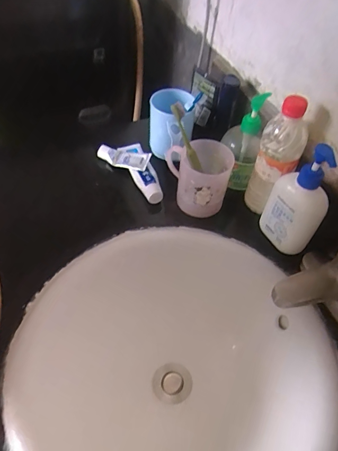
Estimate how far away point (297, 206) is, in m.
0.49
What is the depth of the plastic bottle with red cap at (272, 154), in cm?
55.1
